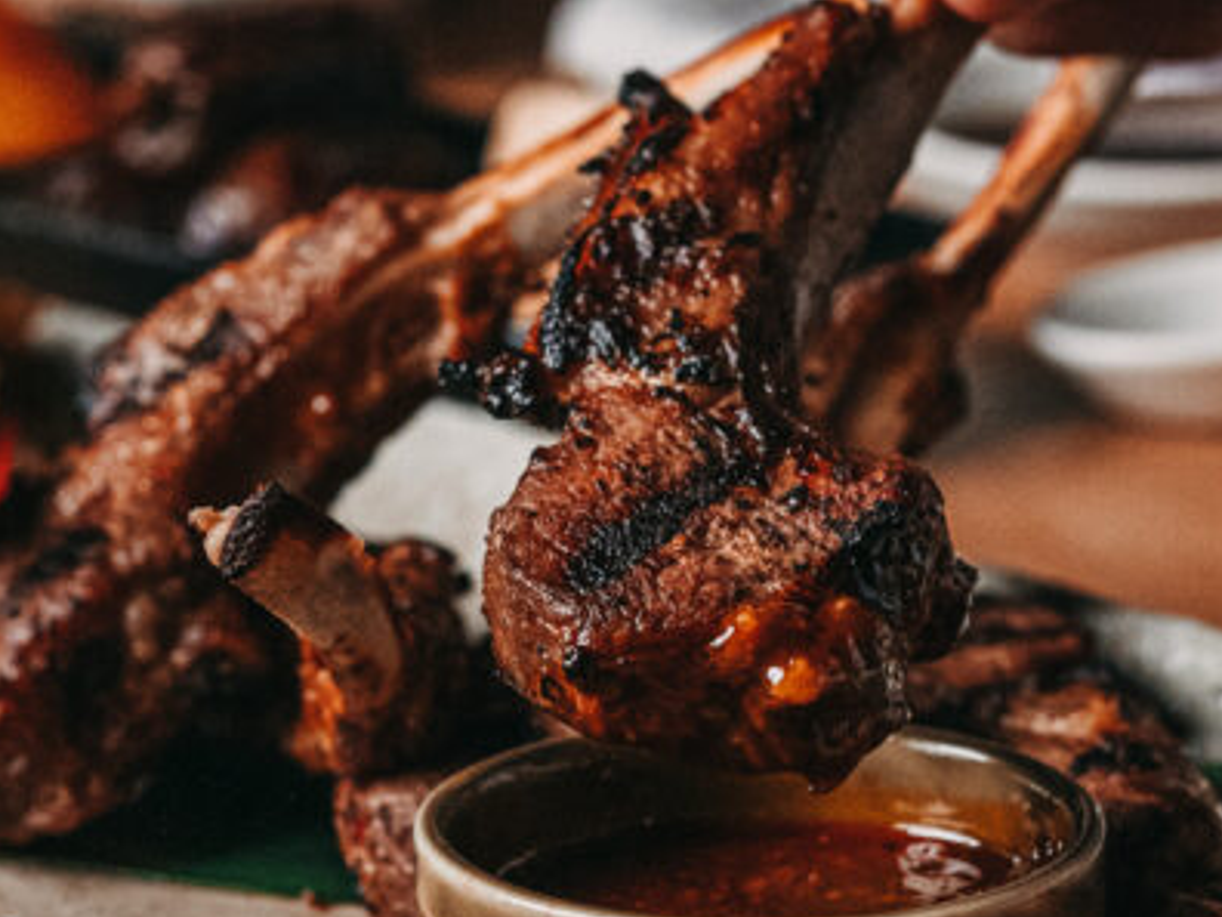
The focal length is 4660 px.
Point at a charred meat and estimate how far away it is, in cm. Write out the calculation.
Location: (714, 430)
Endpoints: (683, 751), (794, 16)
Size in the image = sqrt((794 - 683)^2 + (751 - 16)^2) = 743 px
Actual size ≈ 7.3 cm
Depth = focal length * actual size / size in the image = 4660 * 7.3 / 743 = 45.8 cm
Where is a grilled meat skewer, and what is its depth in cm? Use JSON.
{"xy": [118, 538], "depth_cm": 51.8}
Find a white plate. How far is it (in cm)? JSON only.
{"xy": [1140, 155], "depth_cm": 76.3}
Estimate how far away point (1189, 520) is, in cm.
63.7
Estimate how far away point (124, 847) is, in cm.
51.6
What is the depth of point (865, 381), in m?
0.545
